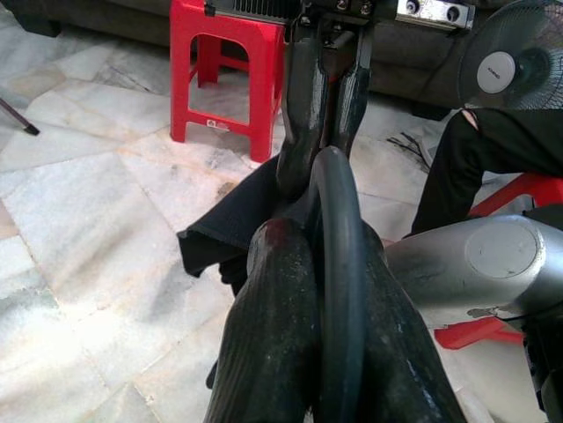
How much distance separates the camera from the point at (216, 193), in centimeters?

107.3 cm

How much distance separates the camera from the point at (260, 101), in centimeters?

107.1 cm

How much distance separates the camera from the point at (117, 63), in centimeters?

134.1 cm

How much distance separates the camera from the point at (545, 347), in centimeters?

26.5 cm

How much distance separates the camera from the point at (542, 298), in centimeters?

27.2 cm

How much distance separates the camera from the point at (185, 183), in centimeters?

107.7 cm

